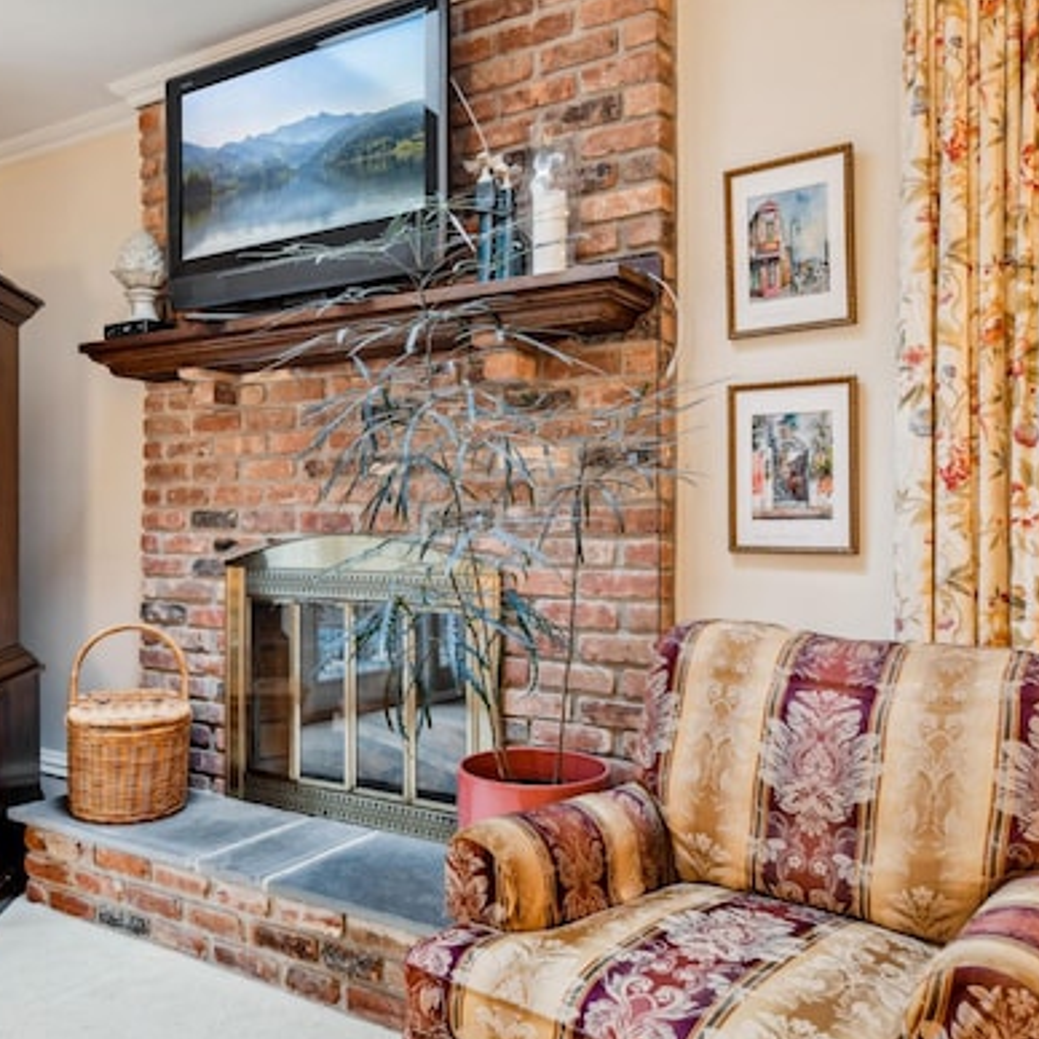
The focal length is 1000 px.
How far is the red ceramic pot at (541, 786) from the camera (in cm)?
210.6
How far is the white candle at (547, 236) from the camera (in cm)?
235.2
